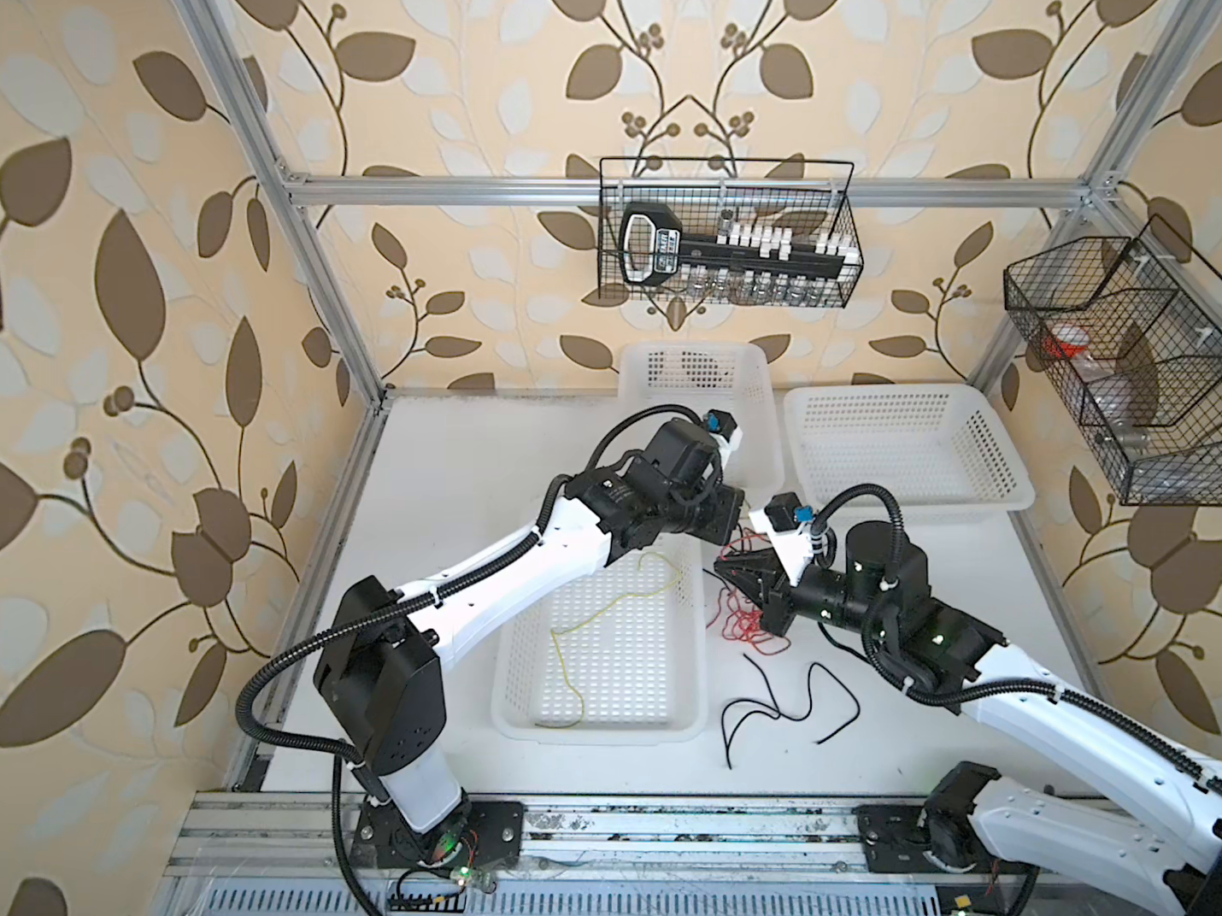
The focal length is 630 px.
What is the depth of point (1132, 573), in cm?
87.5
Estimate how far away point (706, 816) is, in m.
0.77
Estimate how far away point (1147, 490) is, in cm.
66.6
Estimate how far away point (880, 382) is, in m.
1.23
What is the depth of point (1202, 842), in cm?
41.7
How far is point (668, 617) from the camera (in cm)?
93.0
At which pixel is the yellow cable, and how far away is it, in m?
(663, 589), 0.949 m
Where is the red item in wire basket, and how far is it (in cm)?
(1072, 350), 82.1 cm
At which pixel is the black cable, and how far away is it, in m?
(737, 709), 0.840 m
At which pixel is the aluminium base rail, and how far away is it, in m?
(762, 839), 0.762 m
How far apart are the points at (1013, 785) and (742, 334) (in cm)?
77.9
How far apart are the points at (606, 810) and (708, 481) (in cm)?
43.3
